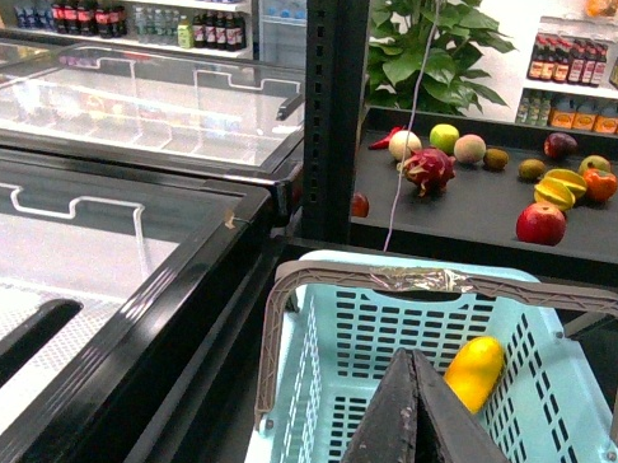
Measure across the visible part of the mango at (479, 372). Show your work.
Physical span ≈ 5.6 cm
Endpoints: (455, 357), (496, 383)
Span in the image = sqrt((496 - 455)^2 + (383 - 357)^2) = 49 px
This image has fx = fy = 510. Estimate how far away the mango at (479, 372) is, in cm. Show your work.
Distance = focal length * physical span / span in the image = 510 * 5.6 / 49 = 58.3 cm
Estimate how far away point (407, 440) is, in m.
0.073
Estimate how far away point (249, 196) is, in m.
0.801
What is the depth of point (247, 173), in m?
0.869
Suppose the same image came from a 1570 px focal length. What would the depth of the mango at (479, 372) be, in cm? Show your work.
Distance = focal length * physical span / span in the image = 1570 * 5.6 / 49 = 179.4 cm
